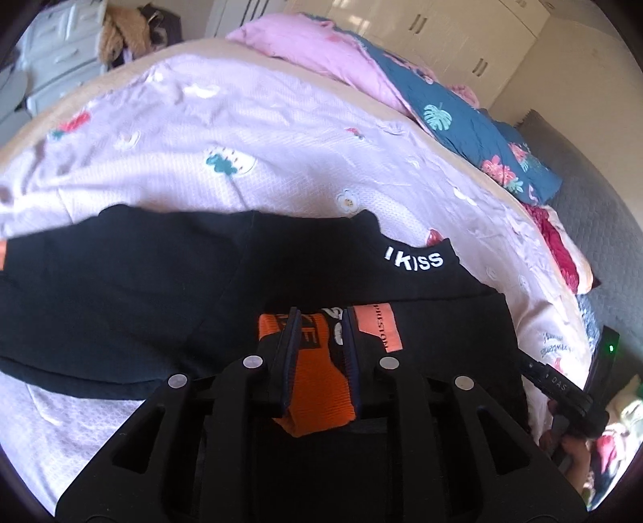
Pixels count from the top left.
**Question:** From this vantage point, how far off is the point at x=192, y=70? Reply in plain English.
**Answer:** In camera coordinates, the point at x=192, y=70 has a depth of 34.4 cm.

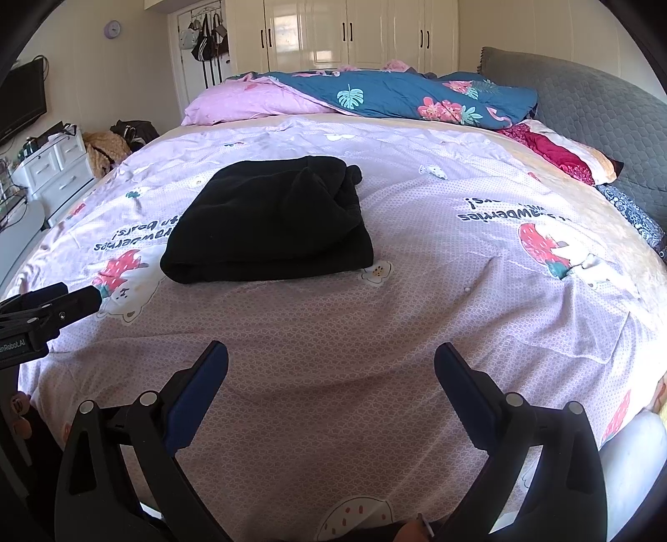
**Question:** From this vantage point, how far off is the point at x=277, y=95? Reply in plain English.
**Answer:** In camera coordinates, the point at x=277, y=95 has a depth of 95.5 cm.

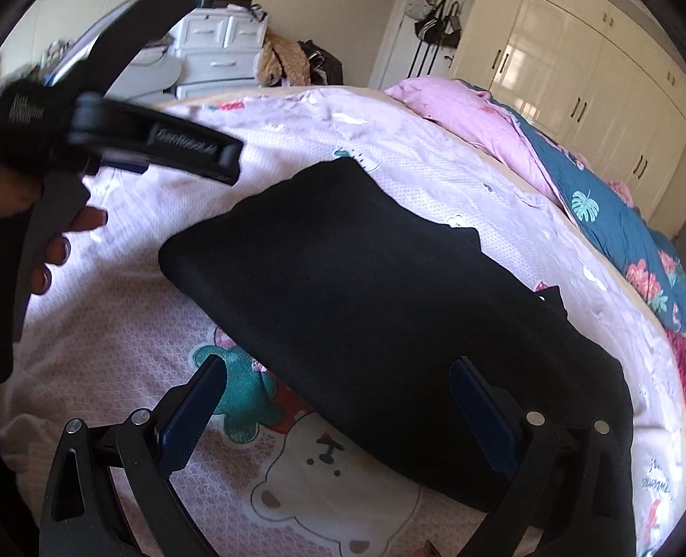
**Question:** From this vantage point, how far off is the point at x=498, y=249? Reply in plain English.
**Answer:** In camera coordinates, the point at x=498, y=249 has a depth of 30.0 cm.

